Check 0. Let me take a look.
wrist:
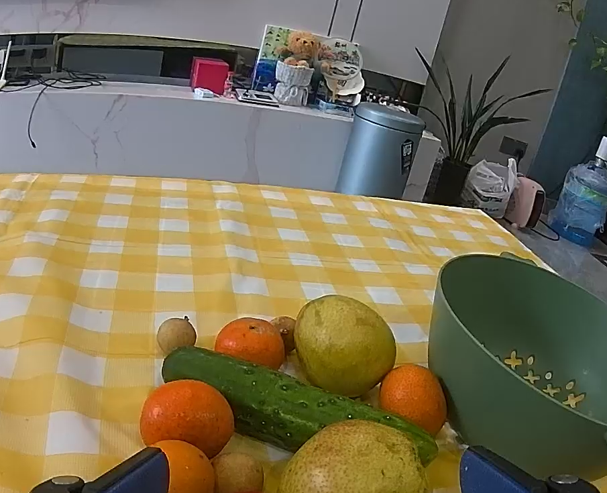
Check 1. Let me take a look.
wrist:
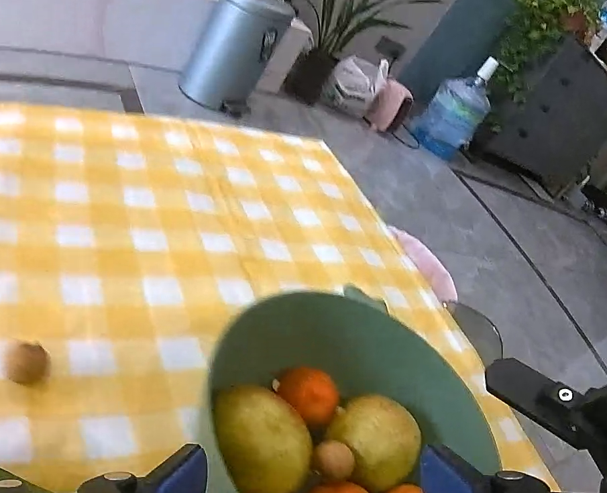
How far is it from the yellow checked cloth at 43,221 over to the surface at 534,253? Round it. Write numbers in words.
Two hundred twenty-six centimetres.
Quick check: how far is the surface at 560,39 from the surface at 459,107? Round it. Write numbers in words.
Seventy-five centimetres.
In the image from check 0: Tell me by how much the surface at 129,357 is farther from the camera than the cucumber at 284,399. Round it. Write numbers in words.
Five centimetres.
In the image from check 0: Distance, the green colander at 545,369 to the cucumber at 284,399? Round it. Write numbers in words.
Twenty-three centimetres.
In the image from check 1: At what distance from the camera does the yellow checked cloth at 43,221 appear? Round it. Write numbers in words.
Thirty-four centimetres.
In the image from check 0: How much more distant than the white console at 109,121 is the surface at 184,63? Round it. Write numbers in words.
Twenty-five centimetres.
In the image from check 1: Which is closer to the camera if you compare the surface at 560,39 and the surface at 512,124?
The surface at 560,39.
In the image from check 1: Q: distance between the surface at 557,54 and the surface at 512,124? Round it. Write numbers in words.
Fifty centimetres.
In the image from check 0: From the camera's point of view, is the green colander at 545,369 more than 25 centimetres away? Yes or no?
Yes.
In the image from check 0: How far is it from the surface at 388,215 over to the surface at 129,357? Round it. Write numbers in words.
Forty-five centimetres.
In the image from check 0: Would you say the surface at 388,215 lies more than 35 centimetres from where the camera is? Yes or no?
Yes.
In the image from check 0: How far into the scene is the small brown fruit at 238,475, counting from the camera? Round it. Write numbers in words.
Twenty-one centimetres.
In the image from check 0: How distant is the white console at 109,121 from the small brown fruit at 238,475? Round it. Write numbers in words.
One hundred sixty-three centimetres.
